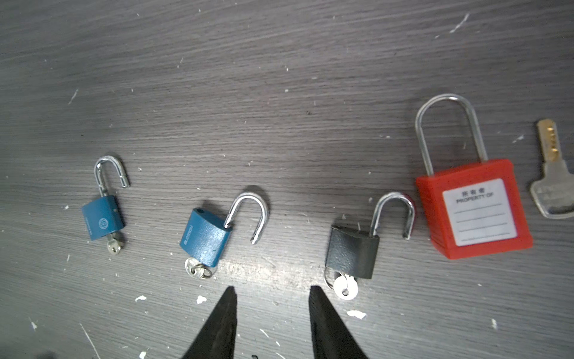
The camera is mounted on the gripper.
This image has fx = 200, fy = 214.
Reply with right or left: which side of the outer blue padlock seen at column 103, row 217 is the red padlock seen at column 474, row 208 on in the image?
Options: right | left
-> right
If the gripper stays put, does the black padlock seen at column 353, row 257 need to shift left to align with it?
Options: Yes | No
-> Yes
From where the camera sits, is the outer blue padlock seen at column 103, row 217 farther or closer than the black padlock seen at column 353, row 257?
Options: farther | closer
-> farther
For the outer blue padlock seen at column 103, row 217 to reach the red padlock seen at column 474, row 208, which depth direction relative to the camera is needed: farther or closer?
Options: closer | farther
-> closer
